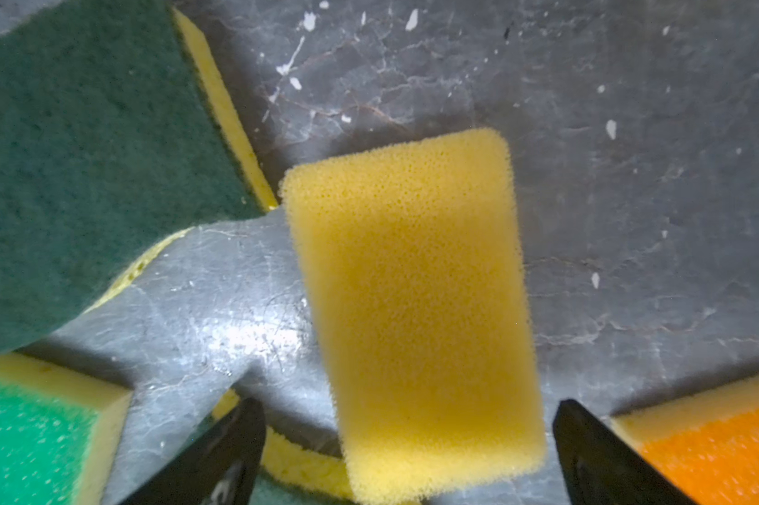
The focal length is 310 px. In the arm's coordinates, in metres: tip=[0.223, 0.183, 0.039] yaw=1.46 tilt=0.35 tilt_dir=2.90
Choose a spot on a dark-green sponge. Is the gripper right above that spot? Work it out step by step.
Dark-green sponge: pixel (117, 168)
Spot straight below the gripper: (416, 406)
Gap right in the picture ≈ -0.089 m
Gap up in the picture ≈ 0.071 m
Picture right, in the arm's axes = (cos(yaw), sin(yaw)) = (cos(1.46), sin(1.46)) = (0.111, 0.994)
Picture up, in the arm's axes = (-sin(yaw), cos(yaw)) = (-0.994, 0.111)
Move = gap right × picture right + gap up × picture up = -0.089 × (0.111, 0.994) + 0.071 × (-0.994, 0.111) = (-0.080, -0.081) m
New position = tip + move = (0.223, 0.183) + (-0.080, -0.081) = (0.143, 0.102) m
Distance to move = √((-0.080)² + (-0.081)²) = 0.114 m
Lined up (within 0.02 m)? 0.114 ≥ 0.02, so no
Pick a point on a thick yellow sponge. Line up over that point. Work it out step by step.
Thick yellow sponge: pixel (401, 215)
Spot straight below the gripper: (416, 406)
Gap right in the picture ≈ -0.004 m
Gap up in the picture ≈ 0.057 m
Picture right, in the arm's axes = (cos(yaw), sin(yaw)) = (cos(1.46), sin(1.46)) = (0.111, 0.994)
Picture up, in the arm's axes = (-sin(yaw), cos(yaw)) = (-0.994, 0.111)
Move = gap right × picture right + gap up × picture up = -0.004 × (0.111, 0.994) + 0.057 × (-0.994, 0.111) = (-0.057, 0.002) m
New position = tip + move = (0.223, 0.183) + (-0.057, 0.002) = (0.166, 0.185) m
Distance to move = √((-0.057)² + 0.002²) = 0.057 m
Lined up before moving (within 0.02 m)? 0.057 ≥ 0.02, so no
